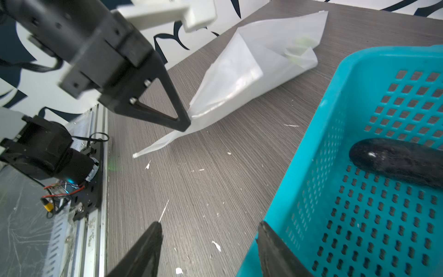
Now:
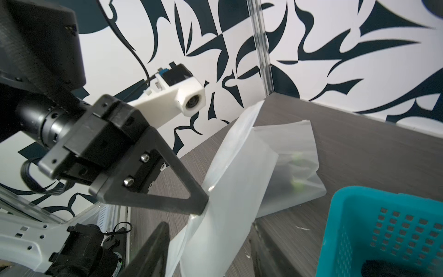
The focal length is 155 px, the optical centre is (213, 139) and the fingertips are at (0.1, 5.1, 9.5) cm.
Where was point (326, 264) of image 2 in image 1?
[320, 124]
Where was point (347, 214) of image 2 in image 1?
[351, 83]
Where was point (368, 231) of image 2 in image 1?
[366, 114]
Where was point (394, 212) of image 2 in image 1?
[415, 74]
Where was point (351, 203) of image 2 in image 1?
[361, 69]
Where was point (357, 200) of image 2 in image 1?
[370, 63]
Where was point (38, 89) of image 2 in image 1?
out of view
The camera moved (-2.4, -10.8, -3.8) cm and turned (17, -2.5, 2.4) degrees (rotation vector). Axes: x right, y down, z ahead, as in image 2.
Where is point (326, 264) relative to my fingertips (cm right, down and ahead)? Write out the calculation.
In image 1: (320, 124)
Lens distortion: small, but non-square pixels can throw off triangulation
Depth by eye ≈ 17.5 cm
Right of the camera ≈ 12.8 cm
Down from the camera ≈ 13.2 cm
Offset = (right, down, depth) - fingertips = (12.8, 13.2, 17.5) - (0.1, 5.1, 9.5) = (12.7, 8.1, 8.0) cm
If I closed now, would that point be between the fingertips? no
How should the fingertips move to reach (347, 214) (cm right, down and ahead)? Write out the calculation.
In image 1: (351, 83)
Lens distortion: small, but non-square pixels can throw off triangulation
Depth by eye ≈ 21.6 cm
Right of the camera ≈ 18.7 cm
Down from the camera ≈ 9.7 cm
Offset = (right, down, depth) - fingertips = (18.7, 9.7, 21.6) - (0.1, 5.1, 9.5) = (18.6, 4.6, 12.1) cm
If I closed now, would that point be between the fingertips? no
